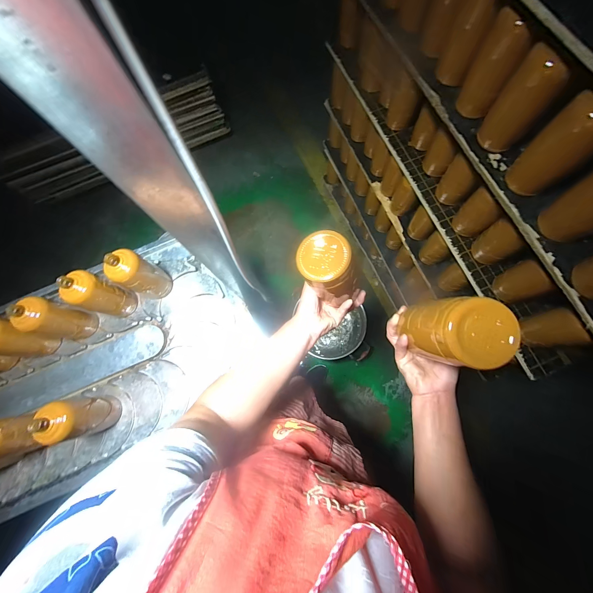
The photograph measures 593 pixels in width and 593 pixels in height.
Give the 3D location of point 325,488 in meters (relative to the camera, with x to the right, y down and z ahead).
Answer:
(0.029, 0.195, 0.269)

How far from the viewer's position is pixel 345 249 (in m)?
0.35

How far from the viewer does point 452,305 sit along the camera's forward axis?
11.50 inches

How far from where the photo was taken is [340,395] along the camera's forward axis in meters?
1.30

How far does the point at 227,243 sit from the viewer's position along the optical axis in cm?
36.4

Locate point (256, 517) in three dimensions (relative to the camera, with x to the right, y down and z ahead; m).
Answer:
(-0.031, 0.171, 0.205)

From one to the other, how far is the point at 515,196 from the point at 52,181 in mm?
1979

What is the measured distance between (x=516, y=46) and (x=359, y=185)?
744mm

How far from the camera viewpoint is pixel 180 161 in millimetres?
227

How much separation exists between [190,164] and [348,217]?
1.25 m

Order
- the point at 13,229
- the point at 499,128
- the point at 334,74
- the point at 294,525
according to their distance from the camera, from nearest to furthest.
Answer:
the point at 294,525, the point at 499,128, the point at 334,74, the point at 13,229

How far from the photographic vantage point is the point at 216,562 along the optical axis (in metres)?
0.17

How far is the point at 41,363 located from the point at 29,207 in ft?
3.81

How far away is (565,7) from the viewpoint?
0.53 metres

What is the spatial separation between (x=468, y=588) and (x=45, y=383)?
0.94m

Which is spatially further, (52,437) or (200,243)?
(52,437)

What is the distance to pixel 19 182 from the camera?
51.27 inches

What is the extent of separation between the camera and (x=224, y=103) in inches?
57.94

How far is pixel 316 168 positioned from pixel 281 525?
63.67 inches

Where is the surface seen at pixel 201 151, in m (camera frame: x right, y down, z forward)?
(-0.564, -0.857, 1.565)

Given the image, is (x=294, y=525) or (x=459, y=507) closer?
(x=294, y=525)

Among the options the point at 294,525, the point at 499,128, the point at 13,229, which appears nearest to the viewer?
the point at 294,525

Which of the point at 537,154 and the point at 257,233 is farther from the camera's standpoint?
the point at 257,233
